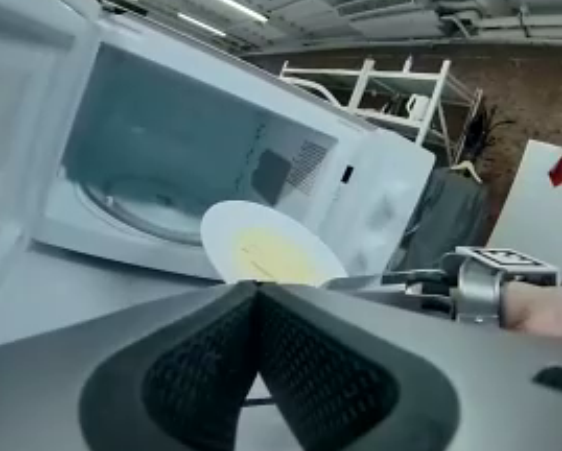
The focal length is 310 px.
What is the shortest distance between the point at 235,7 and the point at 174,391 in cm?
455.7

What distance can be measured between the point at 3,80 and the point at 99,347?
0.480 feet

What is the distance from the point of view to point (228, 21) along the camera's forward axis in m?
3.634

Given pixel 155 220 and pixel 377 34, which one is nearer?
pixel 155 220

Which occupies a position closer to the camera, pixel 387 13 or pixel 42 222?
pixel 42 222

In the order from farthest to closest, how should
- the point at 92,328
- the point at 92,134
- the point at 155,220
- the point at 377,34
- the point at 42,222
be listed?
the point at 377,34
the point at 92,134
the point at 155,220
the point at 42,222
the point at 92,328

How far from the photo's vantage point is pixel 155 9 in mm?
3351

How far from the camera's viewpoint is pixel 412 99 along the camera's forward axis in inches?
97.84

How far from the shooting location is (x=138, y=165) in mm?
508

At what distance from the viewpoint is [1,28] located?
85 millimetres

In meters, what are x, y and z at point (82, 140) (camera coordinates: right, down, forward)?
(-0.326, -0.124, 0.444)

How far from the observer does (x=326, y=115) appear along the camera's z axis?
33.3 cm

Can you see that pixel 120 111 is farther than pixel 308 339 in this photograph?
Yes

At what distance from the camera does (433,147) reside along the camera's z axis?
103.39 inches

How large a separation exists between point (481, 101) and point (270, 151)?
9.233 feet

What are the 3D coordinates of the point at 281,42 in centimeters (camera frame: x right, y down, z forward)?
(4.3, -258.7, 398.6)

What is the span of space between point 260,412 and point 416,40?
373.8 centimetres

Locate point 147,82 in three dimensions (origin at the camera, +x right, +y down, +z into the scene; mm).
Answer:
(-223, -230, 454)

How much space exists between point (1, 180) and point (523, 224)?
7.227ft

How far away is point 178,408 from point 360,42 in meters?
4.166

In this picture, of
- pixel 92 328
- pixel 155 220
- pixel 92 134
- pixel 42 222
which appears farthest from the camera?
pixel 92 134

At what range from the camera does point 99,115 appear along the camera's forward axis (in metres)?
0.444

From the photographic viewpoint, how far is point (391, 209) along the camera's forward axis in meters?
0.391
